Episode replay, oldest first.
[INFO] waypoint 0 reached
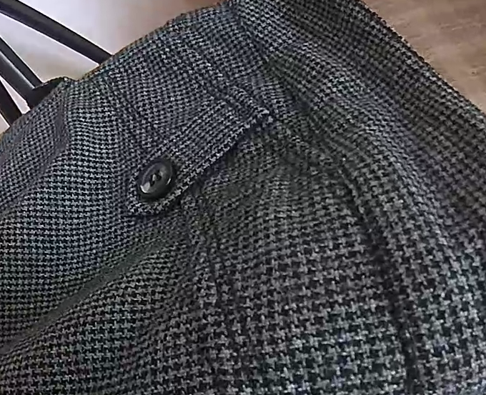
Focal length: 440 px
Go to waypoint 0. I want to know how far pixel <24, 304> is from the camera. 5.9 in from the camera.
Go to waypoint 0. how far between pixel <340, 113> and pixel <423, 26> Roughly 4.2 in.
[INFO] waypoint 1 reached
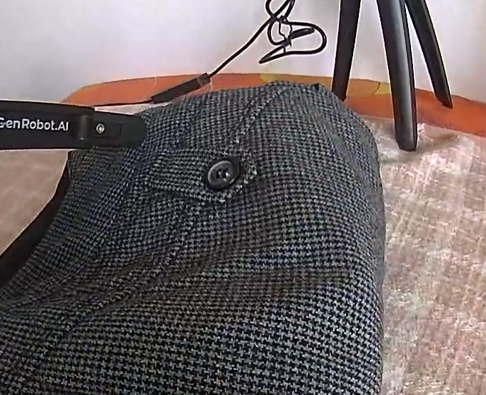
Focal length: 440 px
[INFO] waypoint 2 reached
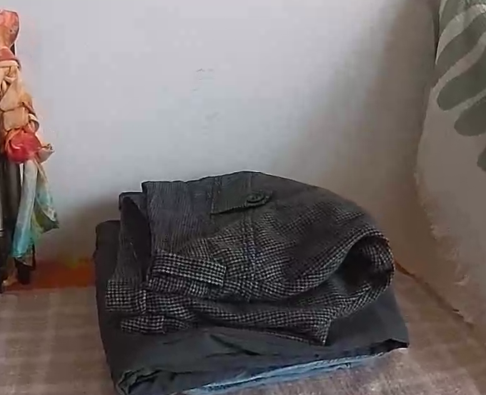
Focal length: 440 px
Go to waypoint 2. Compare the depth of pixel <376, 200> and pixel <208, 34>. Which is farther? I think pixel <376, 200>.
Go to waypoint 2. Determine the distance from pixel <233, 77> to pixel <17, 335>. Best guess: 14.7 in.
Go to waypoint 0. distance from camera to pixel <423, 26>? Maybe 7.7 in.
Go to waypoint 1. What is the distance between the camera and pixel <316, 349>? Looks like 4.9 in.
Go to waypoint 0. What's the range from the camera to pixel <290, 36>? 6.6 in.
